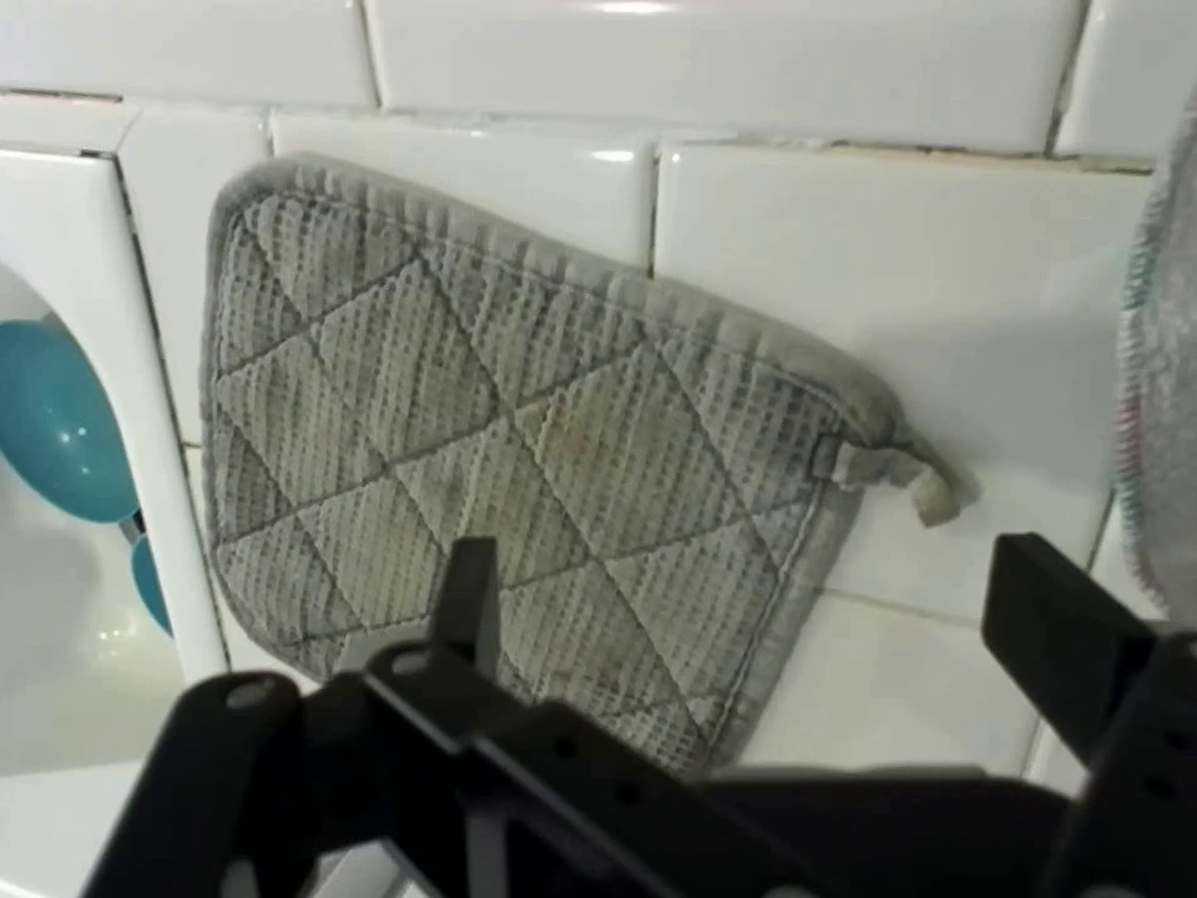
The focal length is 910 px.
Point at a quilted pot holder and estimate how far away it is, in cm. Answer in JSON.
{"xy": [523, 449], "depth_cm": 25.2}
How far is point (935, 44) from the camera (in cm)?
18.0
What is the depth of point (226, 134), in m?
0.258
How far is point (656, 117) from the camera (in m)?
0.208
